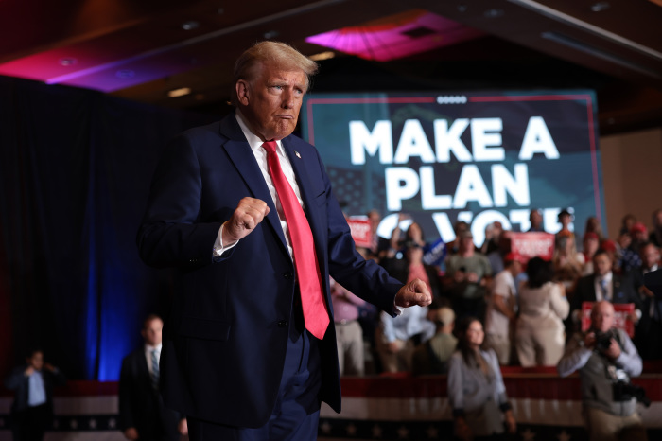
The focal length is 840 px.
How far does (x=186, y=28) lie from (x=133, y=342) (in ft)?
13.1

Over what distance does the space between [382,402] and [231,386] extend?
5.09 meters

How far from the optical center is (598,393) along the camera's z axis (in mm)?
5484

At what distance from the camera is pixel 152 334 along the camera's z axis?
5848mm

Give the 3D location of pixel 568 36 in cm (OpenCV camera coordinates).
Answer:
(281, -217, 995)

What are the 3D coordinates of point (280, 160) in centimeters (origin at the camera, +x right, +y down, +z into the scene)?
(-13, -16, 218)

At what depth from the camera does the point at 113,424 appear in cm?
762

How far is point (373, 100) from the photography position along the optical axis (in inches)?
451

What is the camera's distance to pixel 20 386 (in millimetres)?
7434

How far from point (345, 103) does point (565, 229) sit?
12.4 feet

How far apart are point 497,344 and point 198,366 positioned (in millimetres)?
5612

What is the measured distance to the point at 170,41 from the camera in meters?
9.02

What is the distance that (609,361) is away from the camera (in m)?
5.46

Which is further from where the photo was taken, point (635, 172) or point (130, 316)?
point (635, 172)

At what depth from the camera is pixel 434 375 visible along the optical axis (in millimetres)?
6766

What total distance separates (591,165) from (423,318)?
18.2 ft

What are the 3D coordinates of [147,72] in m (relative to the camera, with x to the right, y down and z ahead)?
(-2.23, -1.79, 10.21)

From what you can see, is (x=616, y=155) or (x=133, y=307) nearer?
(x=133, y=307)

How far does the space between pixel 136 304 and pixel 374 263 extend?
8.63 metres

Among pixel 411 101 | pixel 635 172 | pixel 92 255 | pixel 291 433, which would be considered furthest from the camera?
pixel 635 172

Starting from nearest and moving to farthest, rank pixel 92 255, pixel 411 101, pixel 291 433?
pixel 291 433
pixel 92 255
pixel 411 101

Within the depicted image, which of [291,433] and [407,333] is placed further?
[407,333]

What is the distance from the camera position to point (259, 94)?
207 cm
